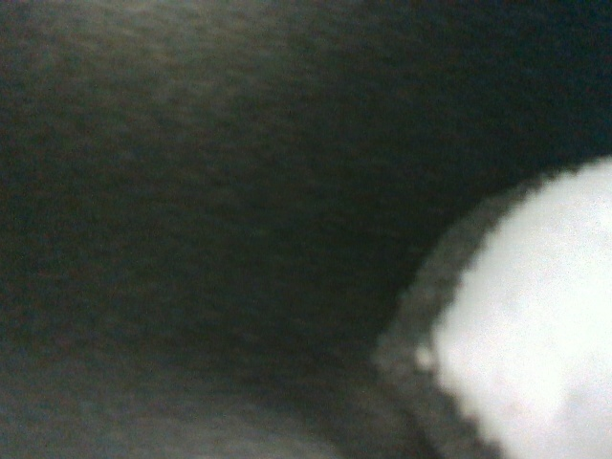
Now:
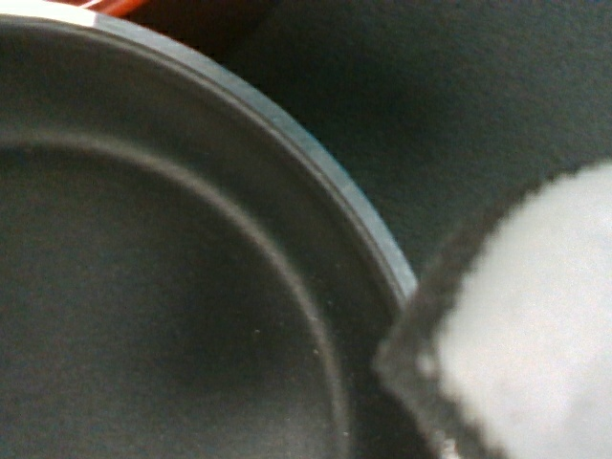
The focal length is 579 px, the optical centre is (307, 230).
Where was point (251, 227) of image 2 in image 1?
out of view
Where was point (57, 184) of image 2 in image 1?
out of view
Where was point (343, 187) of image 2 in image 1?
out of view
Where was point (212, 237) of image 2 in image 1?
out of view
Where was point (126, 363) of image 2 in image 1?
out of view
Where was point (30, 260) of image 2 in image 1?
out of view
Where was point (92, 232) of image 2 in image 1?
out of view
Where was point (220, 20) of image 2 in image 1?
out of view
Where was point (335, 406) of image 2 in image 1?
out of view
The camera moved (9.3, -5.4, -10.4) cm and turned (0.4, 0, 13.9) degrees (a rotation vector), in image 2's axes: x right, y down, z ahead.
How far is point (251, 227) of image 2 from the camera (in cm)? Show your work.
In image 1: out of view, so can't triangulate
Depth by eye: about 16.6 cm
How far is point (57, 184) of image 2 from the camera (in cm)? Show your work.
In image 1: out of view, so can't triangulate
Depth by eye: about 17.2 cm
